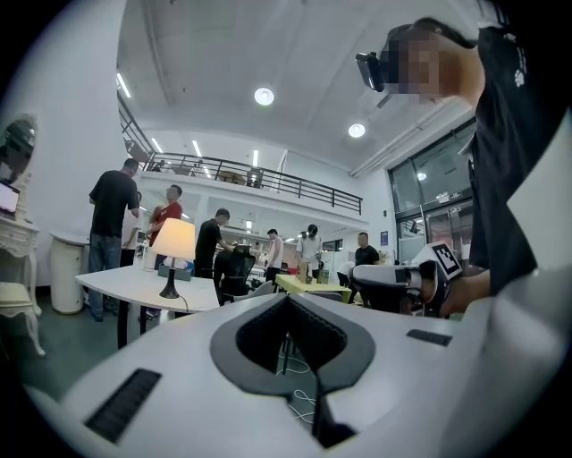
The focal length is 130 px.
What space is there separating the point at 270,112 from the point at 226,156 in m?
2.22

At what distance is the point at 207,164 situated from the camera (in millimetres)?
3501

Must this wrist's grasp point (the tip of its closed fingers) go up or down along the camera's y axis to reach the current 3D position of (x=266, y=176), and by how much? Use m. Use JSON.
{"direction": "up", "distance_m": 1.646}

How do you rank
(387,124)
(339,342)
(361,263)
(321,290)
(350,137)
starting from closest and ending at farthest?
(339,342) < (321,290) < (361,263) < (387,124) < (350,137)

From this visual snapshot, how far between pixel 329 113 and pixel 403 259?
4.75 metres

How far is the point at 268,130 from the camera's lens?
385.4 centimetres

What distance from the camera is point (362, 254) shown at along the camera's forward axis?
226.1cm

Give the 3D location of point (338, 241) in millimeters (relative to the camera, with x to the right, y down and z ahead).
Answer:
(2318, 537, 5770)

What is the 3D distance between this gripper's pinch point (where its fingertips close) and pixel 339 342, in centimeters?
5.8

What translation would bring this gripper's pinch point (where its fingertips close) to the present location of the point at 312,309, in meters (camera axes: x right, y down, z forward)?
(0.009, -0.001, -0.031)

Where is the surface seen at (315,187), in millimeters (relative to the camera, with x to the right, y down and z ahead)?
(961, -1388, 4334)

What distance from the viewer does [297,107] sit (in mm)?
3129

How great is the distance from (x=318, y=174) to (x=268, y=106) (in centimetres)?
274.5

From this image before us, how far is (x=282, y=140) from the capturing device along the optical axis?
4171 millimetres

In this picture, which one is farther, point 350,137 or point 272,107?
point 350,137

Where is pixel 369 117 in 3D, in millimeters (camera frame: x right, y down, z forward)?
(2432, -3256, 2899)

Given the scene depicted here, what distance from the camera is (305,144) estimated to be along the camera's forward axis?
13.983 feet

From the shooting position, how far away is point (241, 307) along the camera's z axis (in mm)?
81

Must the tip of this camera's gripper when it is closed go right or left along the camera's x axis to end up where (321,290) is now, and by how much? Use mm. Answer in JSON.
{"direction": "right", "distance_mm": 359}

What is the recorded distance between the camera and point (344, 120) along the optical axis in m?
3.22

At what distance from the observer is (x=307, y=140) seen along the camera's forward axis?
163.05 inches

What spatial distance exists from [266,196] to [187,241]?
323.8 cm

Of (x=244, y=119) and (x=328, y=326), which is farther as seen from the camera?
(x=244, y=119)

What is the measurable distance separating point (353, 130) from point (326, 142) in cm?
104.5

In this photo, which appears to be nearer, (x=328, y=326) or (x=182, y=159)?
(x=328, y=326)

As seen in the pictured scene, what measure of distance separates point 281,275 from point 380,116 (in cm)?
493.3

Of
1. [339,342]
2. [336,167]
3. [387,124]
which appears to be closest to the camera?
[339,342]
